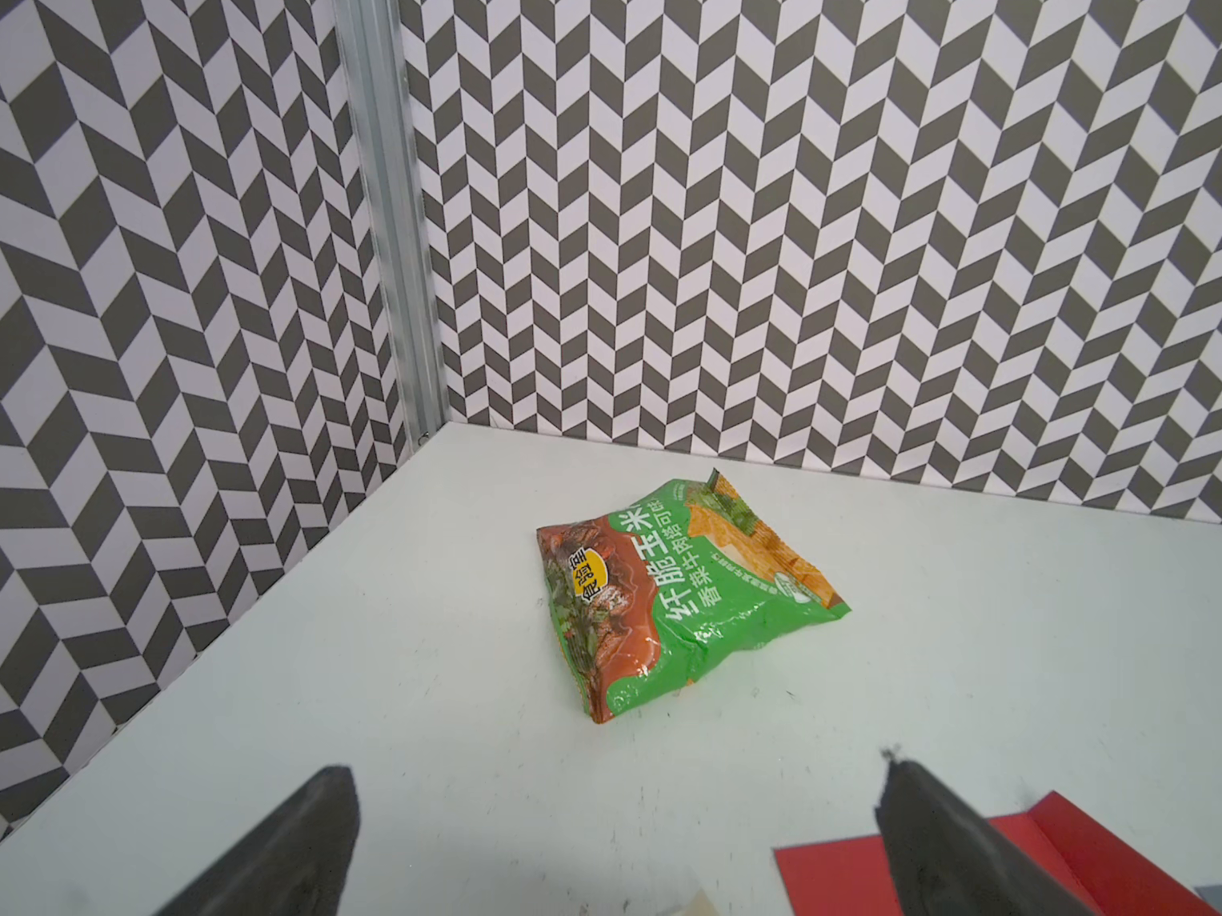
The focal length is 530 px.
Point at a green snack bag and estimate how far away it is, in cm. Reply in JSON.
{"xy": [676, 584], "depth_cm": 27.8}
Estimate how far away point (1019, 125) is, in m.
0.342
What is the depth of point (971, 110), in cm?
34.4
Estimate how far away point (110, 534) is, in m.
0.277
